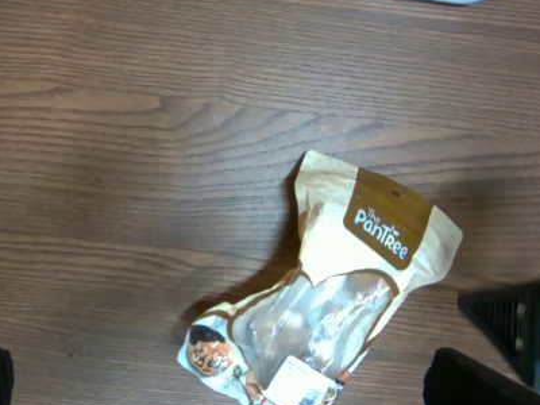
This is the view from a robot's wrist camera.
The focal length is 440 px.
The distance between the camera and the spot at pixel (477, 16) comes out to 39.6 cm.
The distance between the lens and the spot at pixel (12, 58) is 32.9 cm.
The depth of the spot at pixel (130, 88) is 34.6 cm.
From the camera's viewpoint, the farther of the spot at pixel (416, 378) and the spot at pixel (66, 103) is the spot at pixel (416, 378).
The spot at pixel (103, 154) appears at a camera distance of 34.3 cm.
